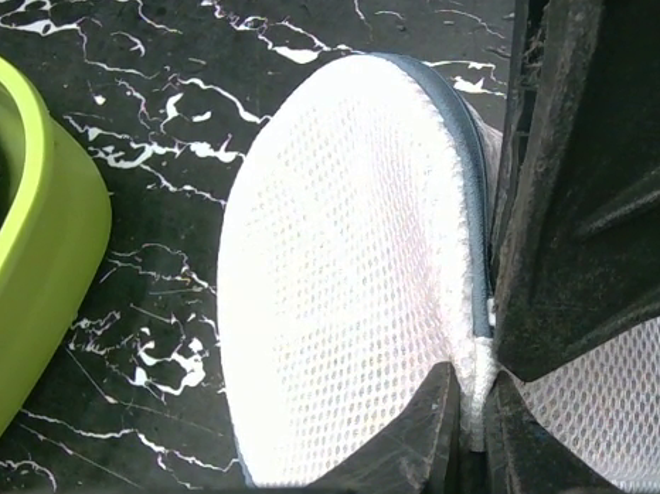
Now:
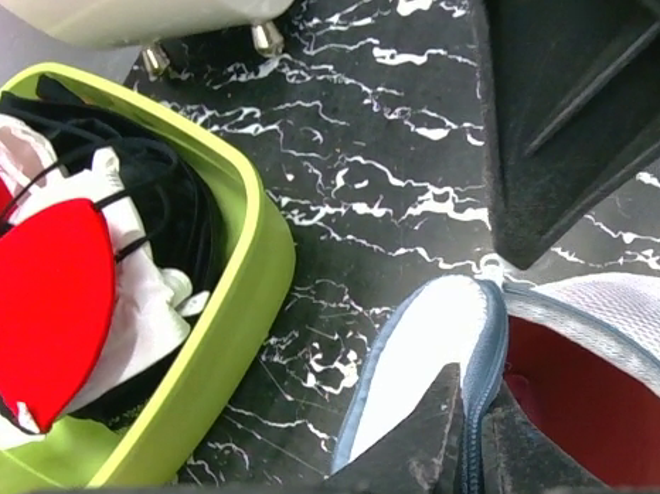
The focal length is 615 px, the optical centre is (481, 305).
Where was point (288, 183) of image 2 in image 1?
[97, 108]
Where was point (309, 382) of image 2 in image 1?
[138, 380]
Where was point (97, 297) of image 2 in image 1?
out of view
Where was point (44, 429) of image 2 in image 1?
out of view
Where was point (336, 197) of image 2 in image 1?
[167, 132]
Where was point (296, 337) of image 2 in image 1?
[118, 319]
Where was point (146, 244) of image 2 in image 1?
out of view
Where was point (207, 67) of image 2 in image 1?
out of view
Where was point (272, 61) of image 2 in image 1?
out of view
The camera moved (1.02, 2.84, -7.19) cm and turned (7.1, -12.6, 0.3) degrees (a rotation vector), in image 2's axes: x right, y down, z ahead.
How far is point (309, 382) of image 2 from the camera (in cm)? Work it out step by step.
Same point in image 1: (138, 380)
Lens distortion: small
With the camera's turn undone = (138, 380) rotated by (-7.1, 12.6, -0.3) degrees = (294, 450)
Parallax in y = 450 − 382 = 68 px
Pixels from centre = 450 − 305 = 145 px
Depth = (focal length × move down − pixels from centre × move ahead) / parallax = (615 × 2.84 − 145 × (-7.19)) / 68 = (1746.6 − (-1042.55)) / 68 = 2789.15 / 68 = 41.0 cm
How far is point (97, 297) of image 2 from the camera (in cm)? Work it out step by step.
Same point in image 1: out of view, so can't triangulate
Estimated depth ≈ 33.8 cm
